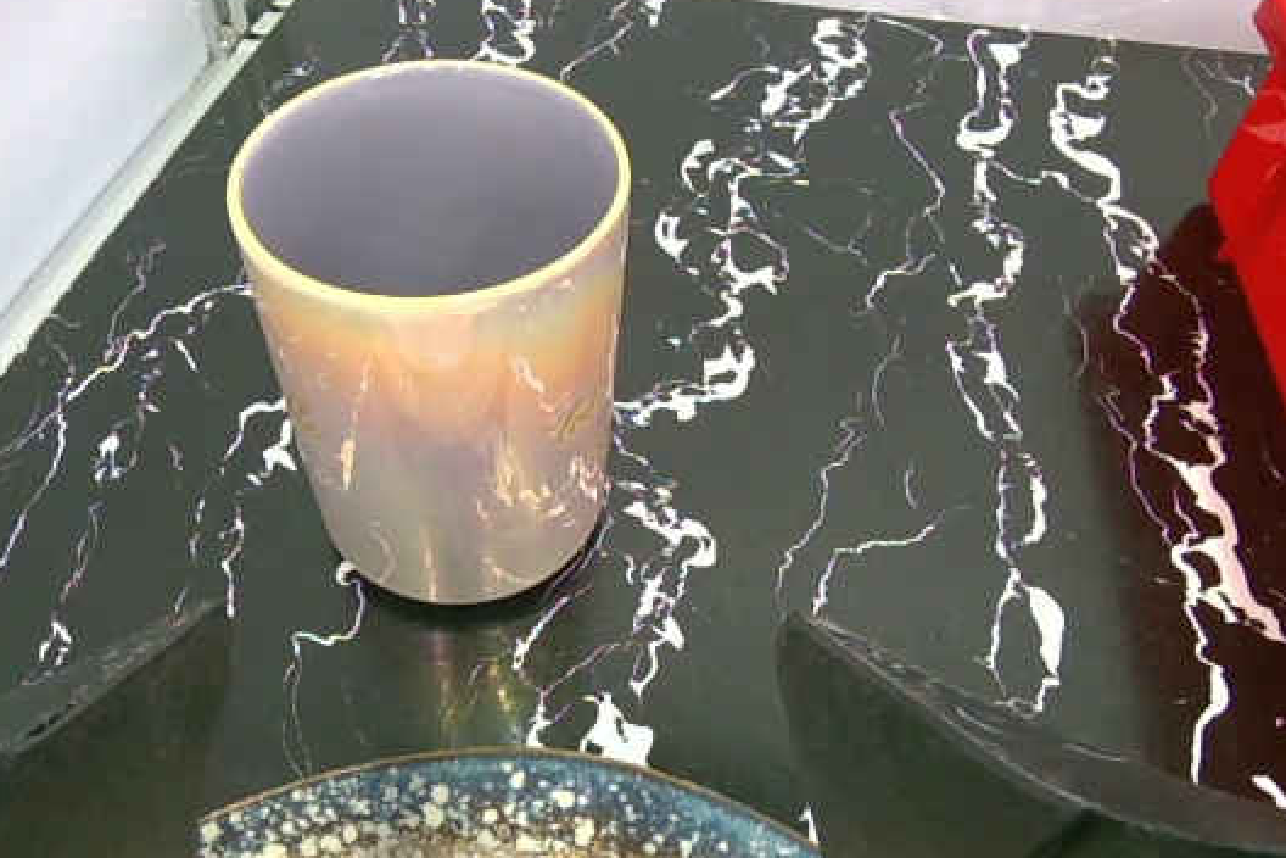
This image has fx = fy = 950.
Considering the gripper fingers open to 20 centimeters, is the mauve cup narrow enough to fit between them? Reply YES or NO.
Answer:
YES
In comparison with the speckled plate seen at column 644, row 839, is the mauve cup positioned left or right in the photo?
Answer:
Left
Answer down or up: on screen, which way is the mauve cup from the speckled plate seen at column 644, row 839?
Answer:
Up
